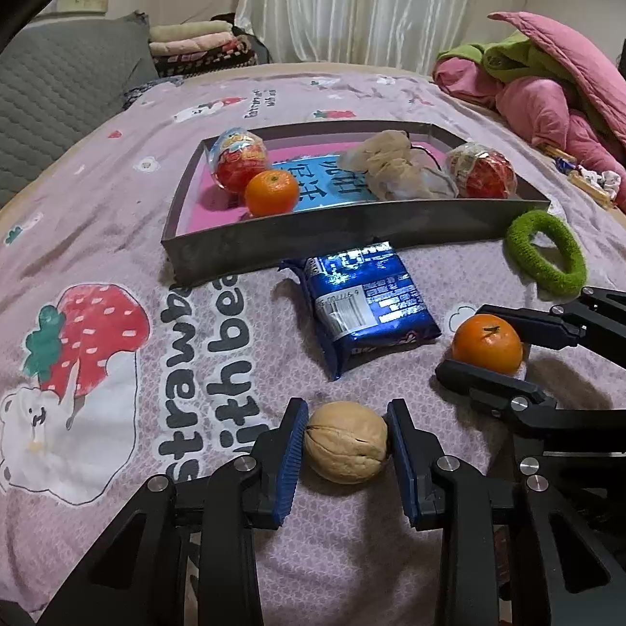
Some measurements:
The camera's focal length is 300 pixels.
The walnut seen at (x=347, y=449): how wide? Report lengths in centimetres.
3 centimetres

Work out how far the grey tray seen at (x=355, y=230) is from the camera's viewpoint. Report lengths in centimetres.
18 centimetres

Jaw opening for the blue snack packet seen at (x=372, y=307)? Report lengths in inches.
2 inches

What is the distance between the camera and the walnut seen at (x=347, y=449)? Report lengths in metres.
0.10 metres

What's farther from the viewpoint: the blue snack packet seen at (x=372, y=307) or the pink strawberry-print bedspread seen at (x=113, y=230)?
the pink strawberry-print bedspread

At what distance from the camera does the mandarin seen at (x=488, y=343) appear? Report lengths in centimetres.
13 centimetres

